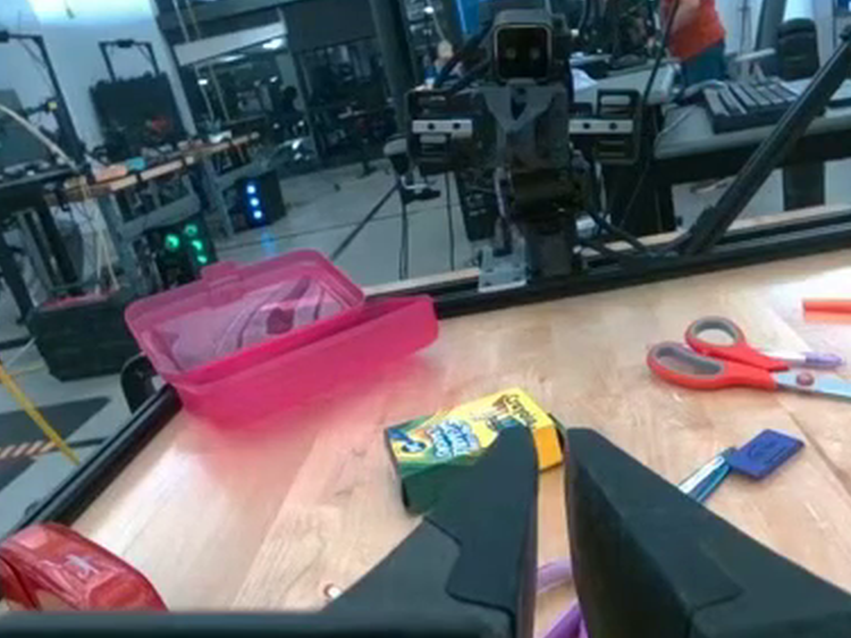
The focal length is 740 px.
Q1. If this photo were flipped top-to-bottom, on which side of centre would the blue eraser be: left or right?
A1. Right.

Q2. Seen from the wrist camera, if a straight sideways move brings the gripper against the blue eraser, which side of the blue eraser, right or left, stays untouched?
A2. Right.

